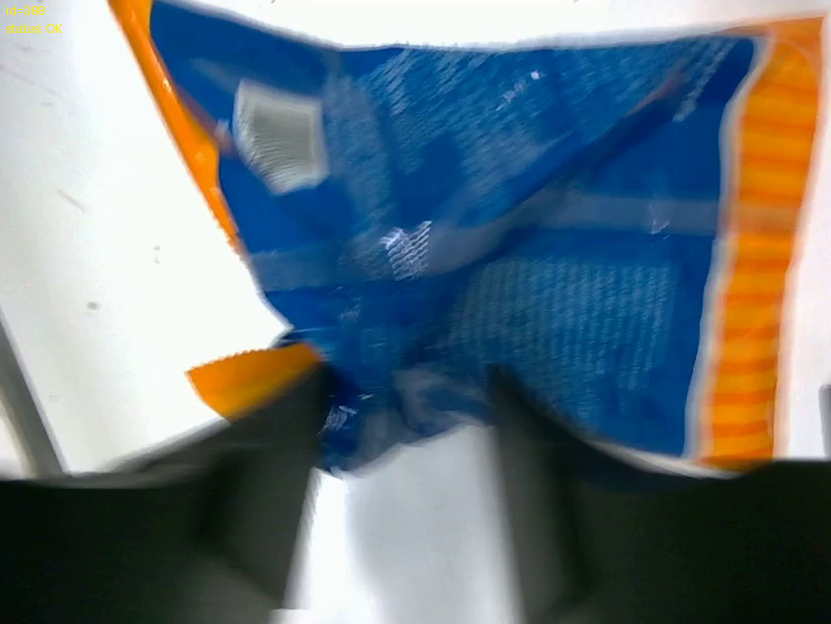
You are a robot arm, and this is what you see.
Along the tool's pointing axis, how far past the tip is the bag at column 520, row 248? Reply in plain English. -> Estimated 1.9 inches.
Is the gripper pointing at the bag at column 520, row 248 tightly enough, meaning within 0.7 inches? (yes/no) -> No
